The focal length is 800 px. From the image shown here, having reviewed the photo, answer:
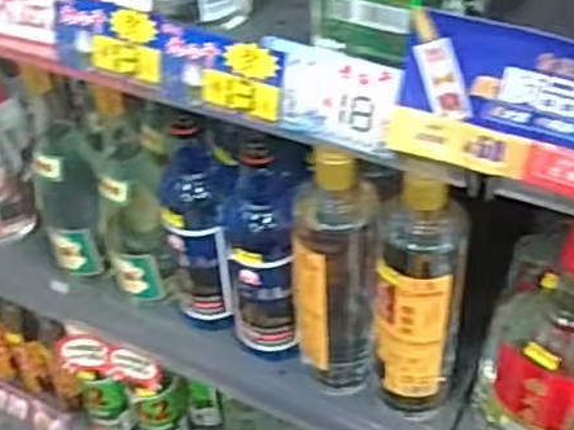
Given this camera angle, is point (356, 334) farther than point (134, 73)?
Yes

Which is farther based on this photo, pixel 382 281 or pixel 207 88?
pixel 382 281

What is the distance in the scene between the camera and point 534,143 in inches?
16.50

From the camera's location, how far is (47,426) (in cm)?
109.7

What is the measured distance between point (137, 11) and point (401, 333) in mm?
306

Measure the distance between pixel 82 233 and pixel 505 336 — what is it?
408 mm

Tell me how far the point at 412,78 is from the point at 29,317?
2.296 feet

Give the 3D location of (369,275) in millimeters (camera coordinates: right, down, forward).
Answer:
(62, 45, 598)

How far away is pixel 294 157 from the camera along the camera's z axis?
59.8 cm

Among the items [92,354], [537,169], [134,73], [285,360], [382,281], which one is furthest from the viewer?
[92,354]

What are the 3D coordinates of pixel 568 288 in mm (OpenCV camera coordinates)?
(190, 49, 544)

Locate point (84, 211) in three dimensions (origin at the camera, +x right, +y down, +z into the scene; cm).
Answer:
(-19.4, -0.3, 76.2)

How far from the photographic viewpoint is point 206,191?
2.182 feet

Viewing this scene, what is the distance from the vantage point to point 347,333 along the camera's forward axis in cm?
66.9

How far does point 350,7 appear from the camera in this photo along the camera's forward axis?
44.1 cm

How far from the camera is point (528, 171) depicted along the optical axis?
0.426 meters

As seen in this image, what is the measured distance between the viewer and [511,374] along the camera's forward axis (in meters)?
0.612

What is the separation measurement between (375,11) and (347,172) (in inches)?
5.93

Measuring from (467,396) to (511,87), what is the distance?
1.202 ft

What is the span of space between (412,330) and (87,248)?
344 mm

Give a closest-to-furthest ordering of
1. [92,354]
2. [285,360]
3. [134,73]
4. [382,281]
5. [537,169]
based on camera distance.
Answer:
[537,169]
[134,73]
[382,281]
[285,360]
[92,354]

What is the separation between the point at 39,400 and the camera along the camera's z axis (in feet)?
3.584

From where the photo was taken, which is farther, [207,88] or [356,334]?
[356,334]
